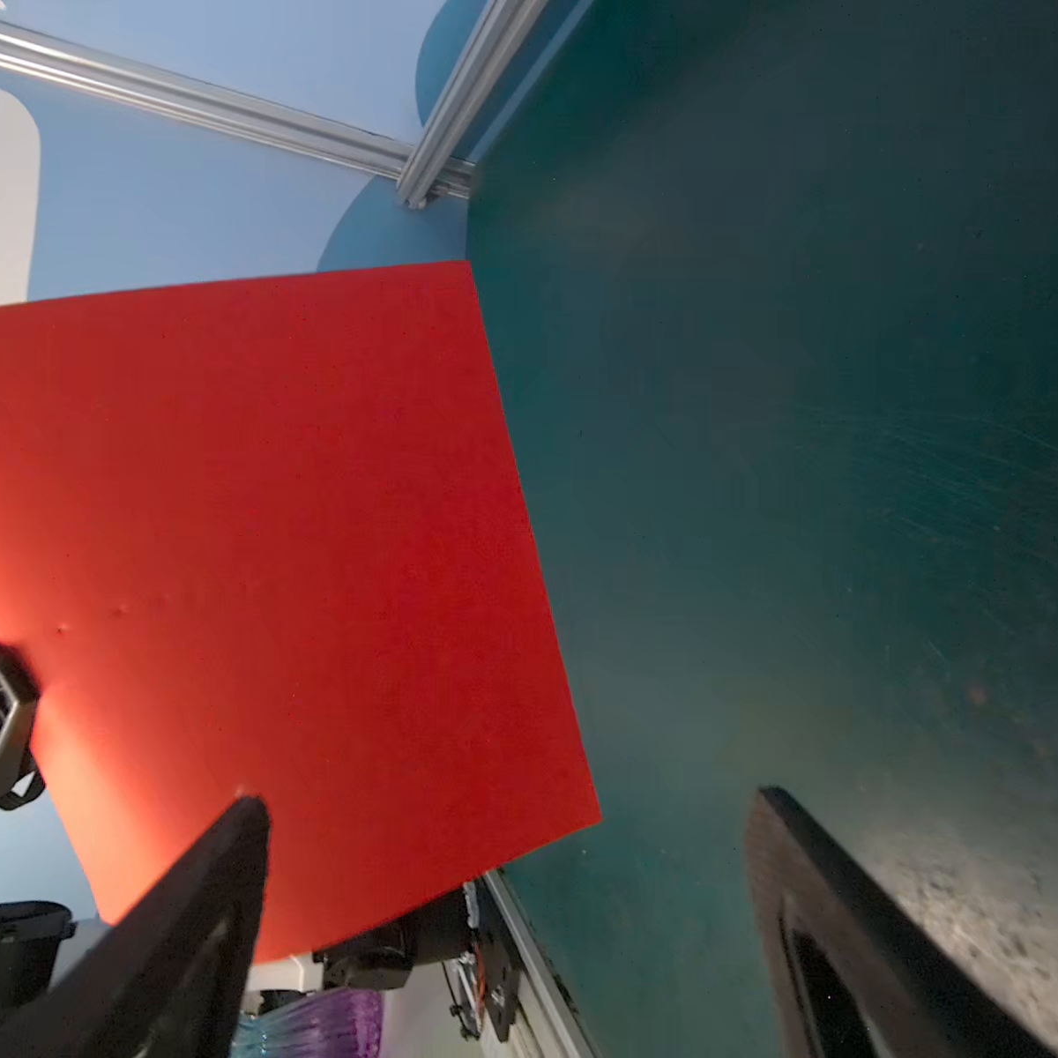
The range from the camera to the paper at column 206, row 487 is 0.163m.
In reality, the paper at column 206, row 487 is 0.145m wide.
